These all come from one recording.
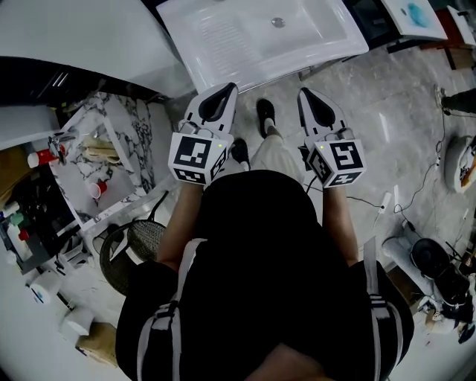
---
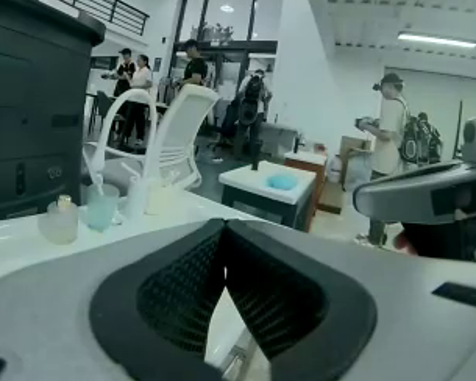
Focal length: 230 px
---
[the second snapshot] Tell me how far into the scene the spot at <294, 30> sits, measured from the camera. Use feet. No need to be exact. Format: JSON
{"estimate_ft": 15}
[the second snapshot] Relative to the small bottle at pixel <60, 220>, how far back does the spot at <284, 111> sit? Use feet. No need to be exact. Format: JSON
{"estimate_ft": 15}
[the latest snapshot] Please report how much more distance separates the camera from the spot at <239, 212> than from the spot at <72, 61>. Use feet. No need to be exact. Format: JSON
{"estimate_ft": 1}
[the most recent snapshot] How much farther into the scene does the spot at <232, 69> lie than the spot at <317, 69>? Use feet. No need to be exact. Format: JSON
{"estimate_ft": 3}
